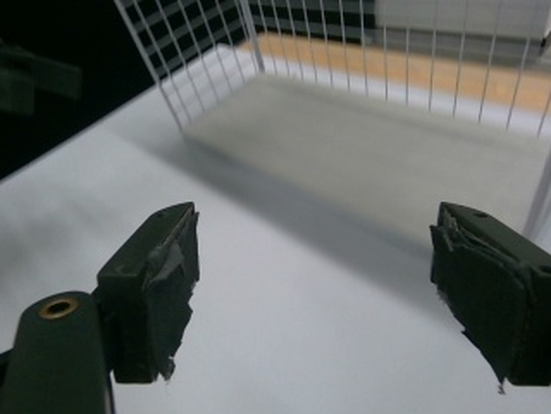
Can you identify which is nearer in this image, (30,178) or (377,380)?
(377,380)

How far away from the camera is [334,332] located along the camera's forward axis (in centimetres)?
26.1

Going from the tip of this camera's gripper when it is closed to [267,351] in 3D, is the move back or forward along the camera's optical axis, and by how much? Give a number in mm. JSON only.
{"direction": "forward", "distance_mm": 152}

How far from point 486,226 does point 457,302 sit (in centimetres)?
1.9

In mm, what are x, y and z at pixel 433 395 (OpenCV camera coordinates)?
(94, 112, 219)

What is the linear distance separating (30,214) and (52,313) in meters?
0.454

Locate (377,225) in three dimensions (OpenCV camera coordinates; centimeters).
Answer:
(8.6, 1.5, 31.1)

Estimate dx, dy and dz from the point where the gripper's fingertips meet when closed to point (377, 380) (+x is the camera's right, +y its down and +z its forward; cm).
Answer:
(5.3, 10.2, 12.1)

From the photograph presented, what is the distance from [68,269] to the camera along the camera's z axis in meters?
0.370

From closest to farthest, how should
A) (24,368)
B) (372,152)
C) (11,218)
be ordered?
1. (24,368)
2. (372,152)
3. (11,218)

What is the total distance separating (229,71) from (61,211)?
0.294 meters

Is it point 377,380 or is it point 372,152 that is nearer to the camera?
point 377,380

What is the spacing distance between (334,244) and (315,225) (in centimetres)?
2.7

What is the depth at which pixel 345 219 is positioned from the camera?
1.065ft

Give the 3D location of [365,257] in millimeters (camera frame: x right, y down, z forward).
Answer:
(71, 40, 294)

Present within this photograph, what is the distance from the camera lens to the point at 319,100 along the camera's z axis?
0.435 metres

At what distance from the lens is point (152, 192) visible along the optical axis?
421 mm

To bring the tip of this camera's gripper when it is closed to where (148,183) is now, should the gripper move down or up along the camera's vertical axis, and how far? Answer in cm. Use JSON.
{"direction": "up", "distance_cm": 3.3}

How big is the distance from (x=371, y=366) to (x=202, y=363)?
4.69 inches

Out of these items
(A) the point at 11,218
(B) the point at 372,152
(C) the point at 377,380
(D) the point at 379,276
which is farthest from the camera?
(A) the point at 11,218

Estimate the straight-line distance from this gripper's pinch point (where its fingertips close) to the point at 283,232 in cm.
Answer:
22.2

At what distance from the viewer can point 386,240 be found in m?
0.300

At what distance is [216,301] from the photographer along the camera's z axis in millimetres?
303

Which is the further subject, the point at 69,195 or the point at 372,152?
the point at 69,195

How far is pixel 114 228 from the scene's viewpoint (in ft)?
1.299

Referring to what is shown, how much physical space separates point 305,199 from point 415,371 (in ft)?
0.575

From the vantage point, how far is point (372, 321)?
0.850 feet
